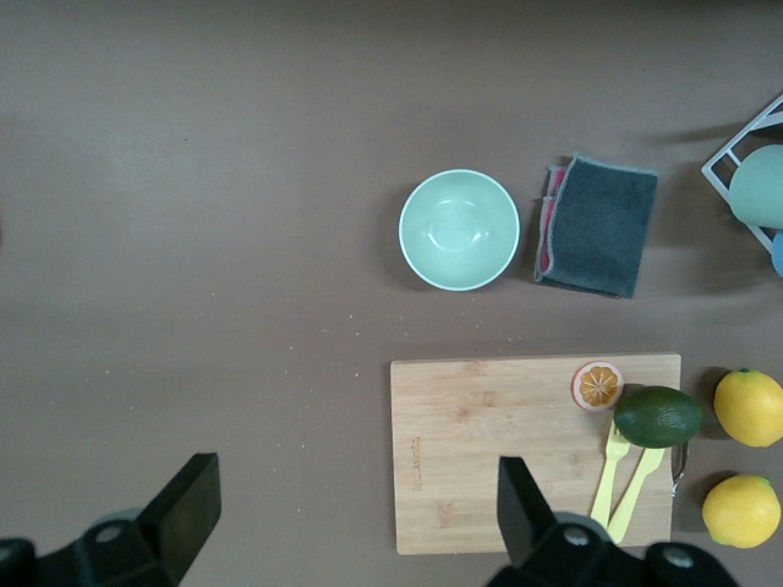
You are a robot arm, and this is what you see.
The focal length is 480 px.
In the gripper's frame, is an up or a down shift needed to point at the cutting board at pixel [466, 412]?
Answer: The gripper should go down.
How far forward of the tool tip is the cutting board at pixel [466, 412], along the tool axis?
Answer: About 0.361 meters.
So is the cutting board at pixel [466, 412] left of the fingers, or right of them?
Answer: Right, I think.
